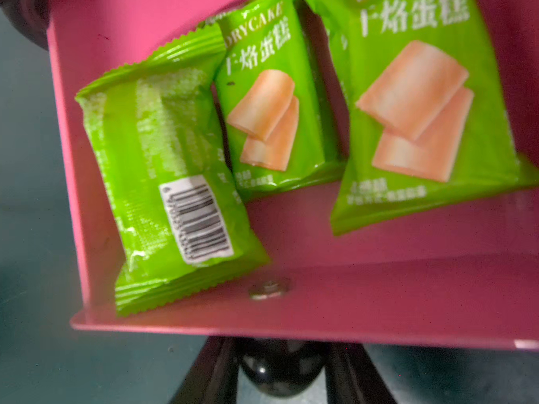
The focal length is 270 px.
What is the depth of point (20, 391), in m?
0.207
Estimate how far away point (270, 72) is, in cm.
8.5
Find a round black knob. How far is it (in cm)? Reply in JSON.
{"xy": [278, 372], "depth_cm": 7.6}
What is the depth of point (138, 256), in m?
0.088
